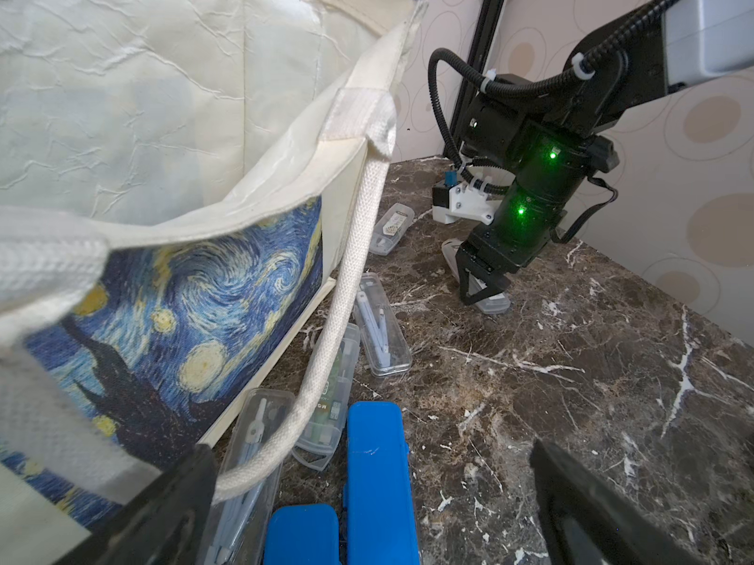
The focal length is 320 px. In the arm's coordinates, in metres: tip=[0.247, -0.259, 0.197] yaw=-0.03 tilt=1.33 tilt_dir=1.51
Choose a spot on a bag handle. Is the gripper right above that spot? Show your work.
Bag handle: at (355, 274)
Where the gripper would land: below the picture
Error right in the picture ≈ -0.008 m
Error up in the picture ≈ 0.119 m
Picture right, in the arm's axes = (cos(yaw), sin(yaw)) = (cos(-0.03), sin(-0.03)) = (1.000, -0.030)
Picture up, in the arm's axes = (-sin(yaw), cos(yaw)) = (0.030, 1.000)
Move = error right · picture right + error up · picture up = -0.008 · (1.000, -0.030) + 0.119 · (0.030, 1.000) = (-0.004, 0.119) m
Target = tip + move = (0.247, -0.259) + (-0.004, 0.119) = (0.243, -0.140) m
Distance to move = √((-0.004)² + 0.119²) = 0.119 m
Lined up (within 0.02 m)? 0.119 ≥ 0.02, so no
